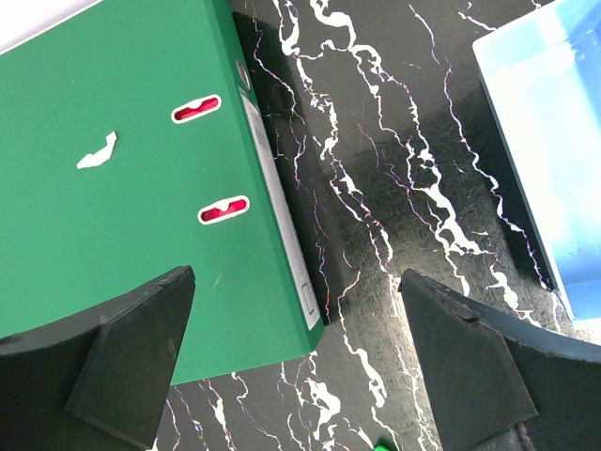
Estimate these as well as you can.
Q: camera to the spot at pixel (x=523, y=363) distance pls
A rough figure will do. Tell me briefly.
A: Looks like 0.07 m.
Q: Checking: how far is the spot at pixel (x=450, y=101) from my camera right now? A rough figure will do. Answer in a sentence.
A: It's roughly 0.28 m from the lens.
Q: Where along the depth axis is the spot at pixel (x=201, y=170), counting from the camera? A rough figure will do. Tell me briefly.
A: 0.27 m, roughly.
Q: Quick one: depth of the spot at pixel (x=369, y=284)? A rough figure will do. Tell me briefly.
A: Roughly 0.31 m from the viewpoint.
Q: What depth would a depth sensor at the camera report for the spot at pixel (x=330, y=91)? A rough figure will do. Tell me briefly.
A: Roughly 0.32 m.
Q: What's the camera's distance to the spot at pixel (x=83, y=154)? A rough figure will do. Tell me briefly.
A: 0.30 m, roughly.
